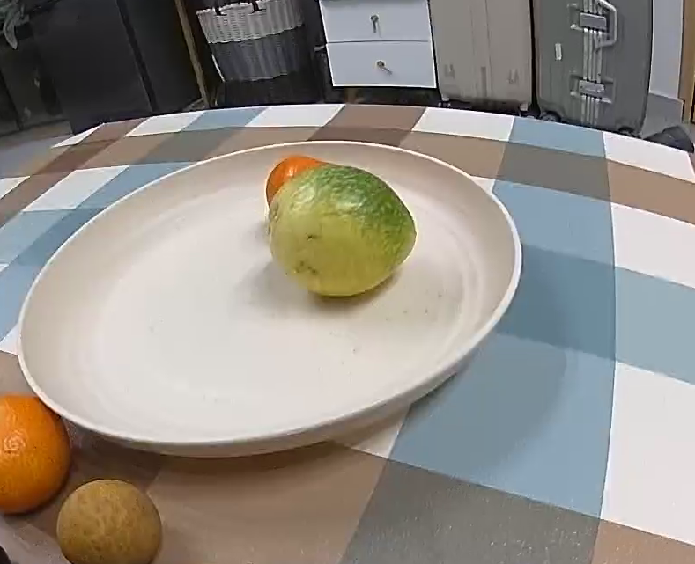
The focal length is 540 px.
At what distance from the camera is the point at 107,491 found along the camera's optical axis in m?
0.121

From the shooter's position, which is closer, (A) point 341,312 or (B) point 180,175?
(A) point 341,312

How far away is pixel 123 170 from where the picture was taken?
1.236 ft

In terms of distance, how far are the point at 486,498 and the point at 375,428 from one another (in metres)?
0.041

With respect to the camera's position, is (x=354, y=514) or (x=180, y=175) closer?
(x=354, y=514)

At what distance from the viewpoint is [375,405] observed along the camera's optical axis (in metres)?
0.134

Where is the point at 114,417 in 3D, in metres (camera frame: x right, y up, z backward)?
(-0.077, -0.043, -0.163)

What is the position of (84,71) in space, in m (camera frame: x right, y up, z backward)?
(-0.999, 0.926, -1.905)

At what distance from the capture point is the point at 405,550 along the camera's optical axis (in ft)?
0.418

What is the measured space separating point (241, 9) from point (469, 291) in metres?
1.718

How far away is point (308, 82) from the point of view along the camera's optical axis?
1850mm

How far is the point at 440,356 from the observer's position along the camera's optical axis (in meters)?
0.176

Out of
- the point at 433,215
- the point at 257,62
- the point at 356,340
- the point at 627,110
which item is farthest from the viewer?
the point at 257,62

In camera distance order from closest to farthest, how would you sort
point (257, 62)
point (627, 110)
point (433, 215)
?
point (433, 215)
point (627, 110)
point (257, 62)

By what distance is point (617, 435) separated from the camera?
15.1cm

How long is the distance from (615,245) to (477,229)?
7.4 centimetres

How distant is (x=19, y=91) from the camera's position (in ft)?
7.093

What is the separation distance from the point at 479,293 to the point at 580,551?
0.101 m

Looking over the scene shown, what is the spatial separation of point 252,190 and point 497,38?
1.435m

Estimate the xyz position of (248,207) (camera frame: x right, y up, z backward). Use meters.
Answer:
(-0.049, 0.040, -0.276)

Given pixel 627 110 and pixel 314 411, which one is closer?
pixel 314 411

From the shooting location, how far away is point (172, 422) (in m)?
0.166

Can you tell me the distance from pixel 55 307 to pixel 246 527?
13.3 cm
